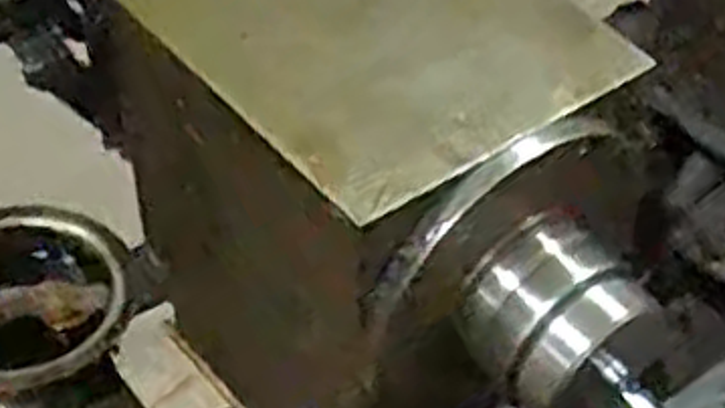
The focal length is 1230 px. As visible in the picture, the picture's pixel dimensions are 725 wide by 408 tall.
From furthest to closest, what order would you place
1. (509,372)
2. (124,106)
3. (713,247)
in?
(713,247) > (124,106) > (509,372)

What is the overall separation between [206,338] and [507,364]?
0.972 ft

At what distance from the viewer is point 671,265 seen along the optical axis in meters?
0.766

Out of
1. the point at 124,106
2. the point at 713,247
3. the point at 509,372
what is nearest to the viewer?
the point at 509,372

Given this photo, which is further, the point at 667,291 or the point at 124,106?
the point at 667,291

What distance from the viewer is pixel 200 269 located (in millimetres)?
712

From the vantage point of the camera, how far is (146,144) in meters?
0.670

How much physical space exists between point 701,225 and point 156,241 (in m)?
0.334

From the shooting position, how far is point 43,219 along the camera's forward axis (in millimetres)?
758

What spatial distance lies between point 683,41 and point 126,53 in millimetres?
385

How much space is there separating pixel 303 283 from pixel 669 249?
0.235 m

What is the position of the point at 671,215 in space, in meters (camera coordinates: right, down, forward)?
(0.194, 0.007, 0.761)

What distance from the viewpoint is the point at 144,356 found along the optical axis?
5.372ft

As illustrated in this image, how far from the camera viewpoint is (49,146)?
138.8 centimetres

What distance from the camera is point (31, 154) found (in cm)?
139.2

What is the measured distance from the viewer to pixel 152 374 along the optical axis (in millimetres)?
1638

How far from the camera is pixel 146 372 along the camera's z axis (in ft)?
5.375

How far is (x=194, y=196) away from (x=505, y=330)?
0.270 meters

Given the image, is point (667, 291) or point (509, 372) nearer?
point (509, 372)

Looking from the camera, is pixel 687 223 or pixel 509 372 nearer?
pixel 509 372

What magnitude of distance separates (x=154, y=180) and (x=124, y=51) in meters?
0.084

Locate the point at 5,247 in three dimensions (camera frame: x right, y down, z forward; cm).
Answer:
(-21.7, 2.7, 75.7)

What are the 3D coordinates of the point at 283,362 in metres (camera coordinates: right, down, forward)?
(-0.047, 0.095, 0.732)
